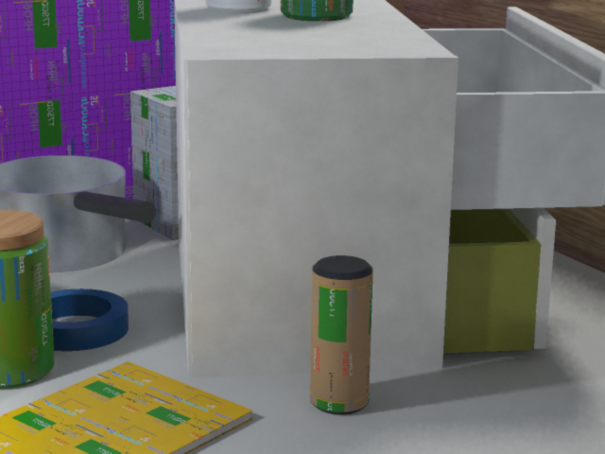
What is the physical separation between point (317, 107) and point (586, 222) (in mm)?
560

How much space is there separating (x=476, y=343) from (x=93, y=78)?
979 mm

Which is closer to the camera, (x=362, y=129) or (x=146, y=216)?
(x=362, y=129)

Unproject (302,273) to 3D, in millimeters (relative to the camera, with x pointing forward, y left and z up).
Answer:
(1168, 0, -43)

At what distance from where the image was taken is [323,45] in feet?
3.845

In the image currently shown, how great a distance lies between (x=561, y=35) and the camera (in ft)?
4.308

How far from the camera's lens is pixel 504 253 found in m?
1.202

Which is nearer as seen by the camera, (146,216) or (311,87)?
(311,87)

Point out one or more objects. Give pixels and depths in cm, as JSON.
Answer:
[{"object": "can", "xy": [340, 334], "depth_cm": 109.0}]

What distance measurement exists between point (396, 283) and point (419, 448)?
0.593 feet

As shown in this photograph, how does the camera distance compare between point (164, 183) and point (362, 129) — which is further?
point (164, 183)

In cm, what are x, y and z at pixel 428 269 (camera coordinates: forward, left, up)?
(118.1, -11.8, -3.9)

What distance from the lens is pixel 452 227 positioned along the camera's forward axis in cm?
153.0

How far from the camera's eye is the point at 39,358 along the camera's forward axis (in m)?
1.164

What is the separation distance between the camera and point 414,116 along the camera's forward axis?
113.3 cm

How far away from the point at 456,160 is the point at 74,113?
3.203 feet

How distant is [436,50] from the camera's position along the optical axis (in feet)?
3.793

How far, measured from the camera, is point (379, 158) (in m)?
1.142
